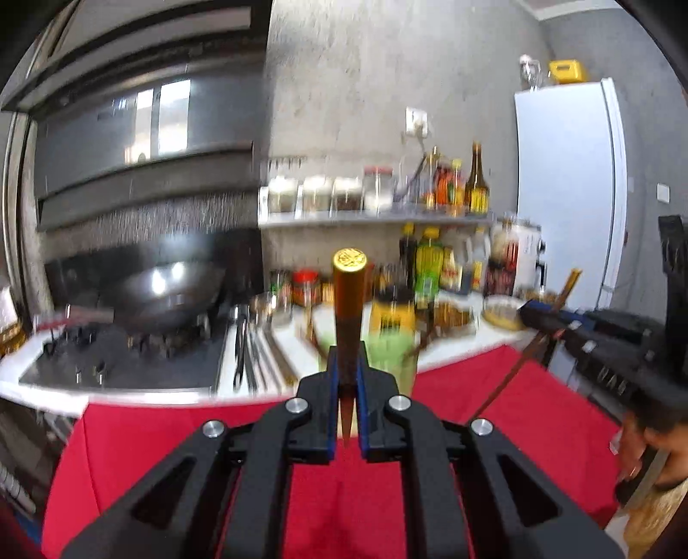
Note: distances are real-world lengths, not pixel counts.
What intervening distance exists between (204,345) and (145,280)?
29.3 centimetres

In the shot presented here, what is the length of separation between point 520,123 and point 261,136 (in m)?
1.10

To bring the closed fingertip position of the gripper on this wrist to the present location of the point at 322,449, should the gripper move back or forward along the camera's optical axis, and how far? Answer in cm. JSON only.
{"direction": "back", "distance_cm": 6.7}

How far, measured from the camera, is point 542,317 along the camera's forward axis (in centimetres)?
14.6

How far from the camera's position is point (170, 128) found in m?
0.51

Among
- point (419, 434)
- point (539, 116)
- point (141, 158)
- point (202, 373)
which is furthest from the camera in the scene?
point (539, 116)

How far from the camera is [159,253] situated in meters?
0.67

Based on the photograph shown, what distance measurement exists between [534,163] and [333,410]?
4.118 ft

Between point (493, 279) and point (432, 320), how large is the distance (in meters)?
0.44

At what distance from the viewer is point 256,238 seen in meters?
0.75

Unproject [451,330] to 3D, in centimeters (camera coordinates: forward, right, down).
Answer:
(62.5, 27.2, 10.4)

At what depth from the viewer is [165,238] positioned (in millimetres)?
664

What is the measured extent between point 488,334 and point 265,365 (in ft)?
1.88

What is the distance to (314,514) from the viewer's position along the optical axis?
0.23 m

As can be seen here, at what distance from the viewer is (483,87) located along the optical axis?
756 mm

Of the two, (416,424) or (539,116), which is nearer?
(416,424)

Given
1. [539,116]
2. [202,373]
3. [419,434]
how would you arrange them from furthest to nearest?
[539,116] → [202,373] → [419,434]

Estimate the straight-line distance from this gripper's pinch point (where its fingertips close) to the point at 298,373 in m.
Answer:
0.41

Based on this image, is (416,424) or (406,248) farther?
(406,248)

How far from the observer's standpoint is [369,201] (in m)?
0.72

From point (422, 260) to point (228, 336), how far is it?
25.94 inches

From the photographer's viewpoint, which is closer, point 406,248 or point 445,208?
point 445,208

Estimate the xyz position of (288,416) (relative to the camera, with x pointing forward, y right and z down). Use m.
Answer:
(0.072, -0.016, 0.038)

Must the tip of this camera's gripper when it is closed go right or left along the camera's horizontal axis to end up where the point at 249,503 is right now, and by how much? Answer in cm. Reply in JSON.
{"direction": "left", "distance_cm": 2.0}

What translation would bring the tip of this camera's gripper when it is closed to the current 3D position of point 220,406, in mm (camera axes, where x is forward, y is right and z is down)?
(266, -215, 170)

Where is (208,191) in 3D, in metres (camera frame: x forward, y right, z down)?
(0.650, -0.384, -0.279)

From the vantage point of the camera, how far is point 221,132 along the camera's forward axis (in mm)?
572
